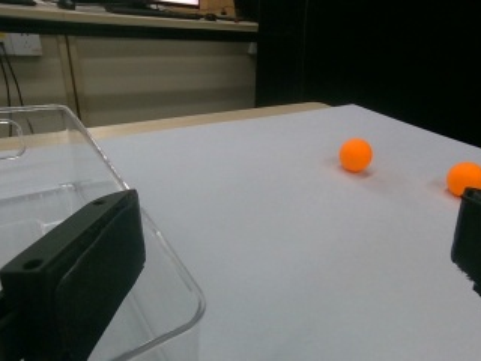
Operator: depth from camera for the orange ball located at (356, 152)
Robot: 38.7 centimeters
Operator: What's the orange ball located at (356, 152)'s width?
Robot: 3.7 centimeters
